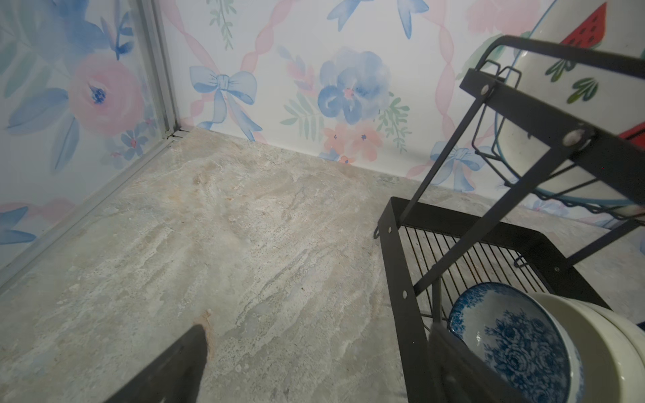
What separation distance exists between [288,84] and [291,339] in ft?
1.467

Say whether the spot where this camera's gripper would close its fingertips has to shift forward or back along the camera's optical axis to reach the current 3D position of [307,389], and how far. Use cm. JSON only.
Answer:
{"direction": "forward", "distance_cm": 12.7}

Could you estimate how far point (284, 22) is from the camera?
421 millimetres

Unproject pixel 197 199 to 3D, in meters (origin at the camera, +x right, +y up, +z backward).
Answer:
(-0.194, 0.011, -0.365)

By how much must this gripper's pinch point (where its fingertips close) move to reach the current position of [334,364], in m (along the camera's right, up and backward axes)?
(0.019, -0.107, -0.148)

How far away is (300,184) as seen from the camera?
44.9 cm

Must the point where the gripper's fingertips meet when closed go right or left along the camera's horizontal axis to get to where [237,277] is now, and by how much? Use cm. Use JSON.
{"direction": "left", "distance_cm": 10.1}

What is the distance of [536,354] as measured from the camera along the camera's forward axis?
0.223 metres

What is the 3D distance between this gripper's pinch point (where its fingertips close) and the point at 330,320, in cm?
19.6

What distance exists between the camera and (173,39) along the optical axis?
1.468 feet

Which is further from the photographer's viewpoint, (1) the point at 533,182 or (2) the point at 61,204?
(2) the point at 61,204

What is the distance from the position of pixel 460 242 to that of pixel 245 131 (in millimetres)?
505

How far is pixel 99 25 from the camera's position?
34.7 cm

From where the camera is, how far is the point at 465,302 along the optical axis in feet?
0.885

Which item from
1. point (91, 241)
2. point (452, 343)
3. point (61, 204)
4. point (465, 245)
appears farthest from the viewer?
point (61, 204)

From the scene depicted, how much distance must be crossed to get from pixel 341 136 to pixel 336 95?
87 mm

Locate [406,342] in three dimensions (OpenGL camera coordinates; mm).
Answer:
(91, -129, -231)

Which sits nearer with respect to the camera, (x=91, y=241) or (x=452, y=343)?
(x=452, y=343)

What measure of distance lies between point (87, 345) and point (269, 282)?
175 millimetres

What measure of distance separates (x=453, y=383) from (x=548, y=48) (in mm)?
205

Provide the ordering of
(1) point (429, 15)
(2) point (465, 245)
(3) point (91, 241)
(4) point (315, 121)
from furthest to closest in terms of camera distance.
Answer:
(4) point (315, 121), (1) point (429, 15), (3) point (91, 241), (2) point (465, 245)

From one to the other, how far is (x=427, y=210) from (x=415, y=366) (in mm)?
226

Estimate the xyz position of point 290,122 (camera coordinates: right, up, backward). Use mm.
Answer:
(-64, 185, -527)

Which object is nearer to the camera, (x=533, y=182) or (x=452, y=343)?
(x=452, y=343)

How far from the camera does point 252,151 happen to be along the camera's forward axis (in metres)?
0.495

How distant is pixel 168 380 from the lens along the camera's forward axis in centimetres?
7.1

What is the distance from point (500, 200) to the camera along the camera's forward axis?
0.529 feet
